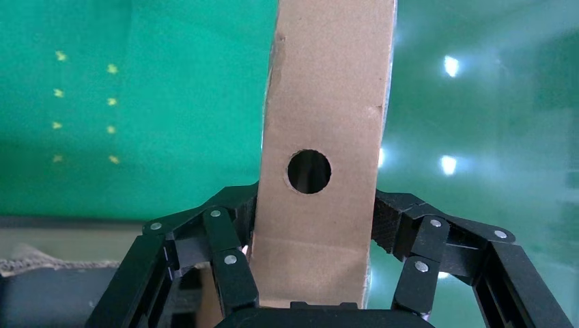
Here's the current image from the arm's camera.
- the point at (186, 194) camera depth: 0.561 m
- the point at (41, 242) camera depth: 0.467 m
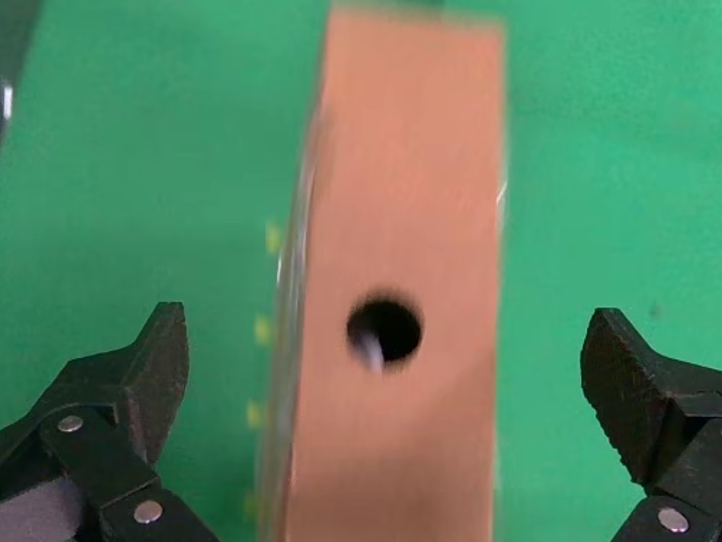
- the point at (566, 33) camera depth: 0.473 m
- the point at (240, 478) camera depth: 0.389 m
